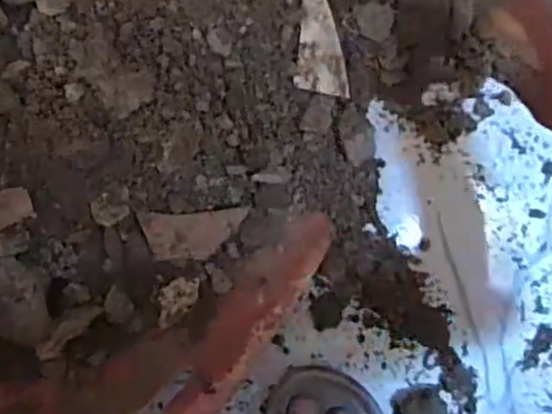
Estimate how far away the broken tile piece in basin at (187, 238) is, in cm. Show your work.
Edge pixels: (138, 220), (248, 214)
Physical size: about 8.9 cm
Size in the image = sqrt((248 - 138)^2 + (220 - 214)^2) = 110 px
Focal length: about 660 px
Distance from the camera = focal length * physical size / size in the image = 660 * 8.9 / 110 = 53.4 cm
